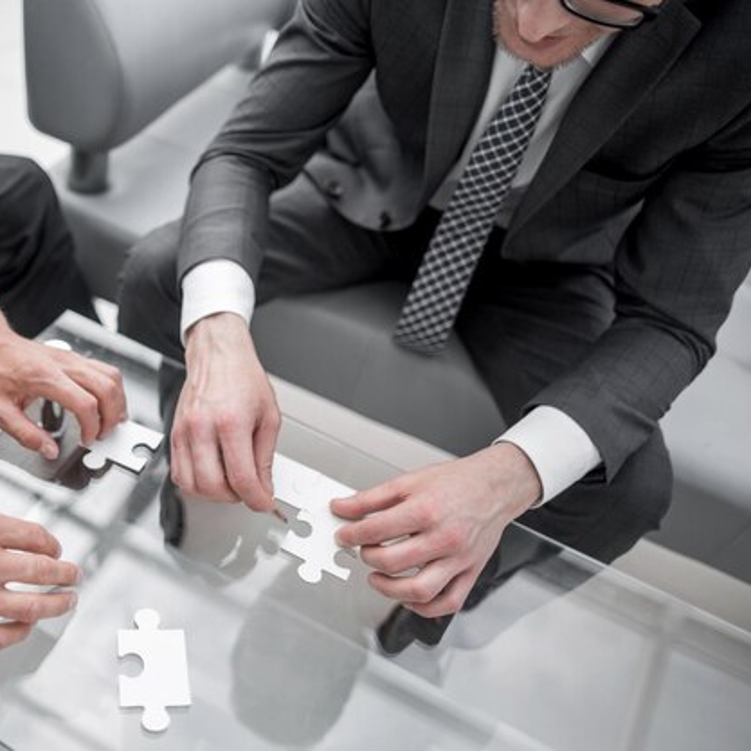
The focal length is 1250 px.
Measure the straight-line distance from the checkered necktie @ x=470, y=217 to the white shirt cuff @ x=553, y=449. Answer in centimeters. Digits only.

28.1

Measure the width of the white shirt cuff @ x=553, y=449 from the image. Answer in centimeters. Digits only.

7.6

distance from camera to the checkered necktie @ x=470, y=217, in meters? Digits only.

1.298

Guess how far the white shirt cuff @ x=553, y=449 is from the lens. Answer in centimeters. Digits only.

114.7

